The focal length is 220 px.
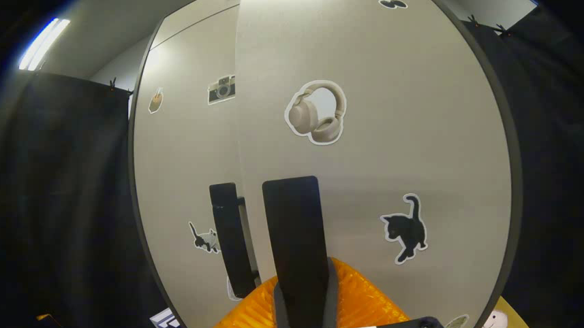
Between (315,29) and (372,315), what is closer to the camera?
(372,315)

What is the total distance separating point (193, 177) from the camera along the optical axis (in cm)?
23.5

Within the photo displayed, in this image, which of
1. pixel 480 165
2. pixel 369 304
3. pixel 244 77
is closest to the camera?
pixel 369 304

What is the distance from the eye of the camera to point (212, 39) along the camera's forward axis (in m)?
0.254

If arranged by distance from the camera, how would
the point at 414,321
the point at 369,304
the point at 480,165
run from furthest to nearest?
1. the point at 480,165
2. the point at 369,304
3. the point at 414,321

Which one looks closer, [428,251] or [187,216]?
[428,251]

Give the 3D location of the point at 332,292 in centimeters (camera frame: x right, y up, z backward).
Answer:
(2.1, -7.4, -9.3)

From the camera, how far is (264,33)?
0.184m

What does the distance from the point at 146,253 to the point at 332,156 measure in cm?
32.8

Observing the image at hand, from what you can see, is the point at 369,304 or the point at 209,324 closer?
the point at 369,304

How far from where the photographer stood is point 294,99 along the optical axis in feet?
0.547

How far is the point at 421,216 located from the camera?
139mm

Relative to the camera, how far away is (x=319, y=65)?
16.6 cm

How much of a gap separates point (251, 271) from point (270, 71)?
20.4 centimetres

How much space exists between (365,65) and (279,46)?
82mm

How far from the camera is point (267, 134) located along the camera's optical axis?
0.168 m

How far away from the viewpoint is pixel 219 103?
0.236 meters

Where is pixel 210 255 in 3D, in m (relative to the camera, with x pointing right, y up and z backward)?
(-0.097, -0.119, -0.222)

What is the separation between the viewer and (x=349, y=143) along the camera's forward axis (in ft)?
0.509

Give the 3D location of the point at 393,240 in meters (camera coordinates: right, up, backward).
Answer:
(0.076, -0.064, -0.142)

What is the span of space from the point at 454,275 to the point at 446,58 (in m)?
0.225

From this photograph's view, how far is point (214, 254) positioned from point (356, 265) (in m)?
0.162

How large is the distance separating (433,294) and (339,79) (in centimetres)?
22.6
